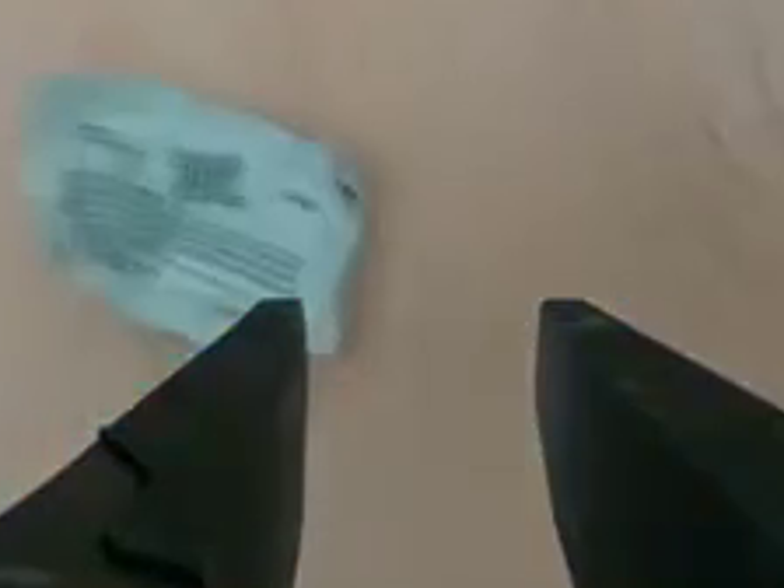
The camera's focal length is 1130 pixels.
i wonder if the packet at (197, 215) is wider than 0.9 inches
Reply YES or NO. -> YES.
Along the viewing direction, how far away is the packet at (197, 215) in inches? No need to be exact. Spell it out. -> Six inches.
